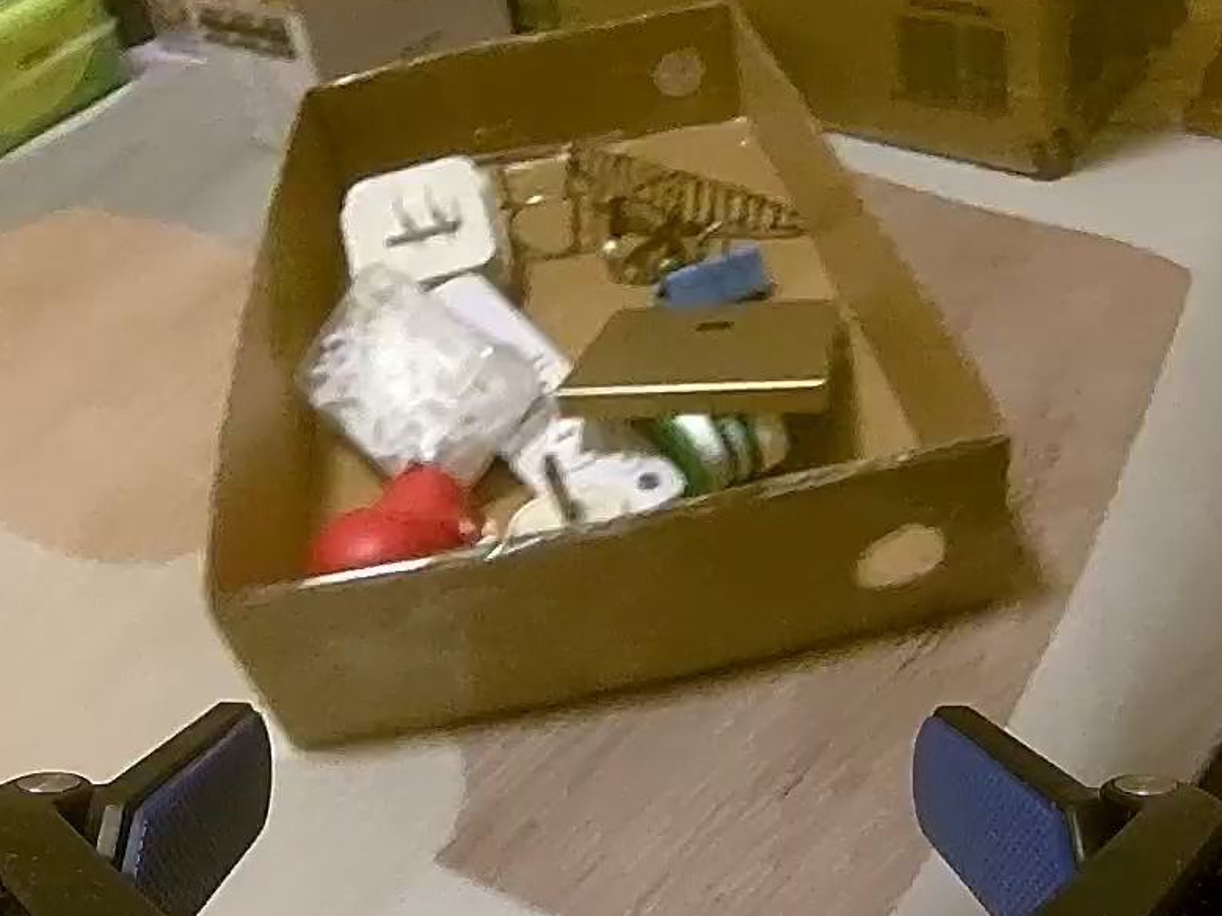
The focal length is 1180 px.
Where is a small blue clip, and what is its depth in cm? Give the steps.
Location: (711, 278)
Edge pixels: (657, 288), (768, 268)
Size in pixels = √((768 − 657)² + (288 − 268)²) = 113 px
Actual size ≈ 4.5 cm
Distance from the camera = focal length × actual size ÷ size in pixels = 1180 × 4.5 ÷ 113 = 47.0 cm
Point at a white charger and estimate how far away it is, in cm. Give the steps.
Location: (425, 228)
Edge pixels: (343, 242), (497, 205)
Size in pixels = √((497 − 343)² + (242 − 205)²) = 158 px
Actual size ≈ 6.4 cm
Distance from the camera = focal length × actual size ÷ size in pixels = 1180 × 6.4 ÷ 158 = 47.8 cm
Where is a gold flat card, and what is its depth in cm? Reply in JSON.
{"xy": [708, 361], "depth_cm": 38.5}
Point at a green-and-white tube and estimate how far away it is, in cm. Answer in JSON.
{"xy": [723, 443], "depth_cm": 36.1}
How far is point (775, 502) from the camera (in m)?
0.285
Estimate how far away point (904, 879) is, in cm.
26.3
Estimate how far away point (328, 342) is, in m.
0.419
